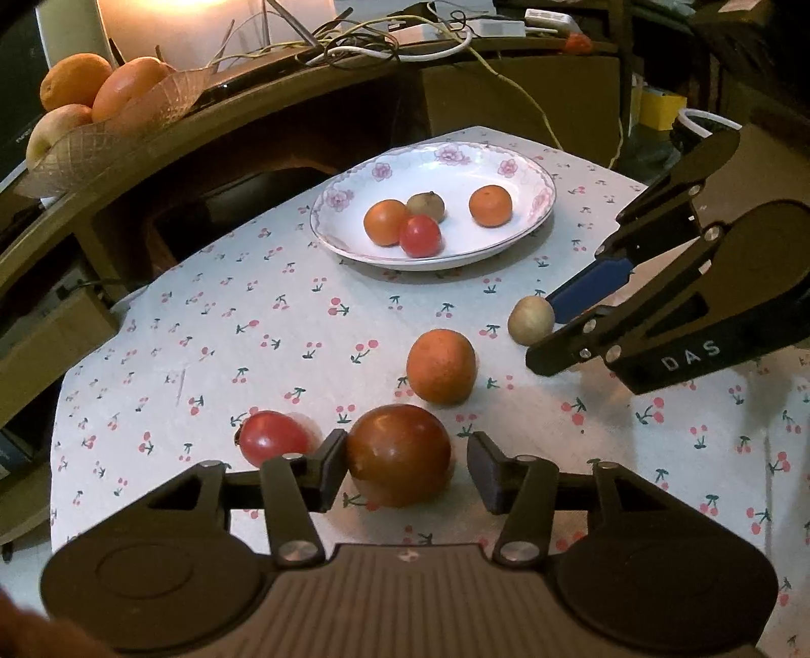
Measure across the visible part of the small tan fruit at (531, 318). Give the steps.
Physical span ≈ 2.6 cm
Edge pixels: (509, 334), (551, 306)
Span in the image = sqrt((551 - 509)^2 + (334 - 306)^2) = 50 px
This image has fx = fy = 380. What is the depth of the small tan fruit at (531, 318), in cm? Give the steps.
Depth = focal length * physical span / span in the image = 380 * 2.6 / 50 = 19.8 cm
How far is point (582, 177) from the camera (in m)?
0.30
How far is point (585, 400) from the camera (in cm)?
16.8
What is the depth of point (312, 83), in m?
0.29
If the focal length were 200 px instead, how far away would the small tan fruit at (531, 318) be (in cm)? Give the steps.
Depth = focal length * physical span / span in the image = 200 * 2.6 / 50 = 10.4 cm
